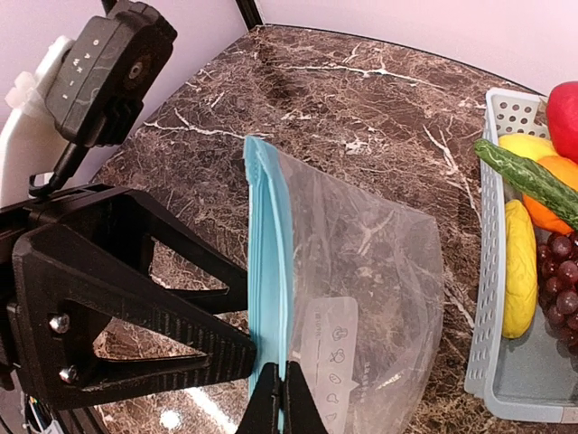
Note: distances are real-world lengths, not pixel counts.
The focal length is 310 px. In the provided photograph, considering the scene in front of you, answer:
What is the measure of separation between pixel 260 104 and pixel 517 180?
14.60 inches

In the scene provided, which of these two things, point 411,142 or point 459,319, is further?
point 411,142

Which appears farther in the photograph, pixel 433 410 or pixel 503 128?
pixel 503 128

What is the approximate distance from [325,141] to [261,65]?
0.24m

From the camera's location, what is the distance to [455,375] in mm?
215

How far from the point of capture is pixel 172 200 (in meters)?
0.41

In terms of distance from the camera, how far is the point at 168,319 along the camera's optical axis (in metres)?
0.08

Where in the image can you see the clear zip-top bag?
[370, 263]

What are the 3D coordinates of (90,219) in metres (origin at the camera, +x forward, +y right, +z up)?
(0.109, -0.076, -0.001)

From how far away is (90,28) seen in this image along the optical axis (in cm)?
7.5

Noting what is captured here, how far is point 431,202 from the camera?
30.1 cm

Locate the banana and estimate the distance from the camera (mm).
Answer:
(519, 267), 195 mm

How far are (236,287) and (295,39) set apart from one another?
0.55m

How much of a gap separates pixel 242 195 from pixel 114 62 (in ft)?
0.97

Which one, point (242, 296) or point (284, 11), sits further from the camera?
point (284, 11)

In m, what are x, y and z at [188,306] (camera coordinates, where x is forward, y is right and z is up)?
(0.089, -0.028, -0.027)

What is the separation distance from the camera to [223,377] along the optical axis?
93 mm

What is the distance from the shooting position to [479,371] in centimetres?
17.6

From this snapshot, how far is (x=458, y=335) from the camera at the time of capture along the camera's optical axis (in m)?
0.23
